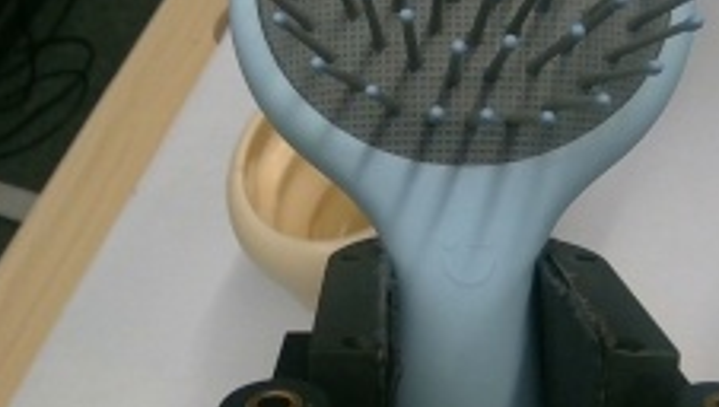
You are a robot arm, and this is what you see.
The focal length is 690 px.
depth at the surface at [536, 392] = 0.089 m
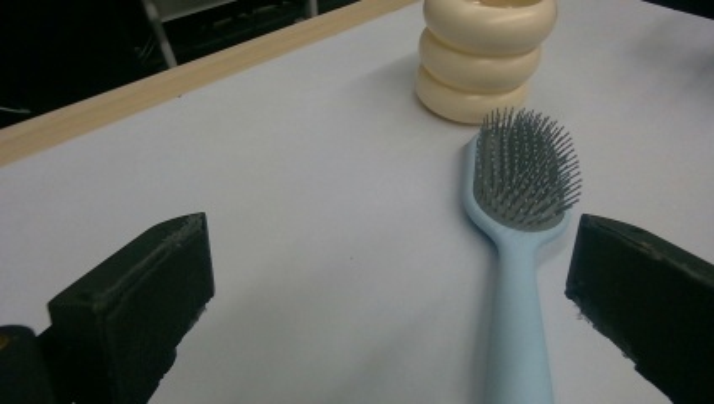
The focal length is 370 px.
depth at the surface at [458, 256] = 0.242 m
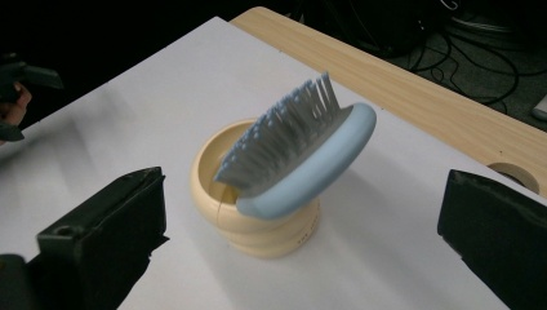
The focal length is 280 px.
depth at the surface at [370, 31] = 1.372 m
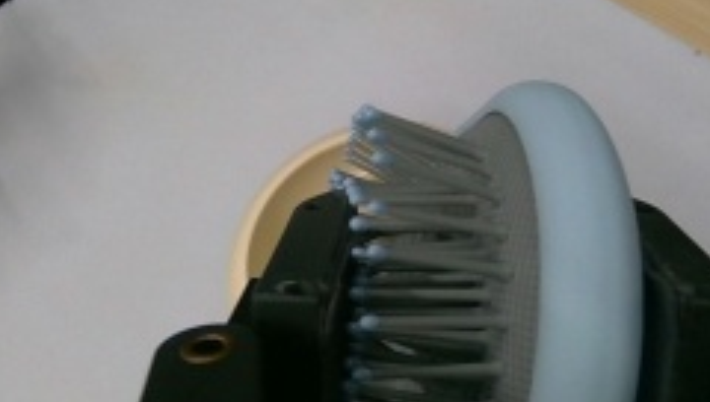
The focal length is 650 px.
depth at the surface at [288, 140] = 0.356 m
